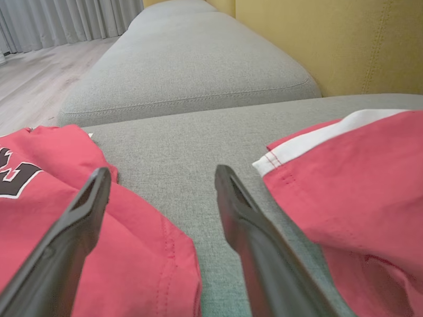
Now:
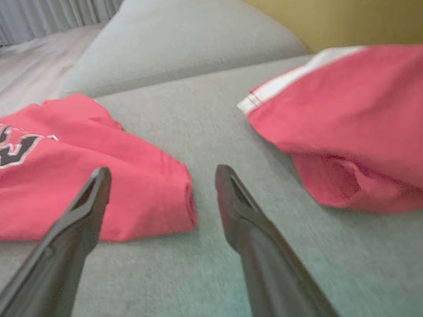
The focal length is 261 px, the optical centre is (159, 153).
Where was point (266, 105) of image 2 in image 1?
[287, 169]
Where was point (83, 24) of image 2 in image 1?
[92, 38]
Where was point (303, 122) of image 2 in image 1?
[336, 204]
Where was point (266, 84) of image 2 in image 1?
[287, 141]
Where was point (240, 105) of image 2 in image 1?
[256, 164]
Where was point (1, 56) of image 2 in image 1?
[7, 63]
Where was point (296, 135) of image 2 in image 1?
[330, 223]
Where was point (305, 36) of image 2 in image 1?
[317, 73]
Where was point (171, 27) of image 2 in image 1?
[178, 53]
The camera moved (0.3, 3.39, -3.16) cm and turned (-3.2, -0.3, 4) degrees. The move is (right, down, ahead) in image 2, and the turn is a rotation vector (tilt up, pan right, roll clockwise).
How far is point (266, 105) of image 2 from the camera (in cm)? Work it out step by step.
Match in image 1: (287, 169)
Lens distortion: small
Corrected for the turn = (287, 169) rotated by (3.2, 0.3, -4) degrees = (289, 145)
Parallax in y = 145 - 105 = 40 px
Pixels from centre = 145 - 153 = -8 px
Depth = (focal length * move down - pixels from centre * move ahead) / parallax = (261 * 3.39 - (-8) * (-3.16)) / 40 = (884.79 - 25.28) / 40 = 859.51 / 40 = 21.5 cm
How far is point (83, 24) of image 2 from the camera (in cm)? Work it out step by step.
Match in image 1: (92, 38)
Lens distortion: small
Corrected for the turn = (92, 38) rotated by (3.2, 0.3, -4) degrees = (83, 25)
Parallax in y = 25 - 24 = 1 px, too small to triangulate
Depth by eye ~ 335.6 cm
